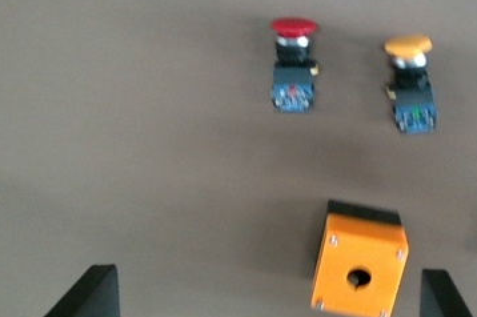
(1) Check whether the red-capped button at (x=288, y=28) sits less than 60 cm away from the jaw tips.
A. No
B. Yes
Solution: B.
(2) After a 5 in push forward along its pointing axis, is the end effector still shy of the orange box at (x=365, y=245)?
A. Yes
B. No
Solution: A.
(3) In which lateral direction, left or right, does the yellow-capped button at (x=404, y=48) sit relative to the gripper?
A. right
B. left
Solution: A.
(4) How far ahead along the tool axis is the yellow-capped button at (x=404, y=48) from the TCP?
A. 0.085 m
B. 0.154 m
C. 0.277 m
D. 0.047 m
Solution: C.
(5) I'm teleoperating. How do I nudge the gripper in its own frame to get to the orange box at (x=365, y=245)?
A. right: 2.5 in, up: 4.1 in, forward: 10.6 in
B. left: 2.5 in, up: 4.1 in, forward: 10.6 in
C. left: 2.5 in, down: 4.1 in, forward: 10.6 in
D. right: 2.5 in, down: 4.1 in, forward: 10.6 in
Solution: D.
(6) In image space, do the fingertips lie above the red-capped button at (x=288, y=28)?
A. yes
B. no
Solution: B.
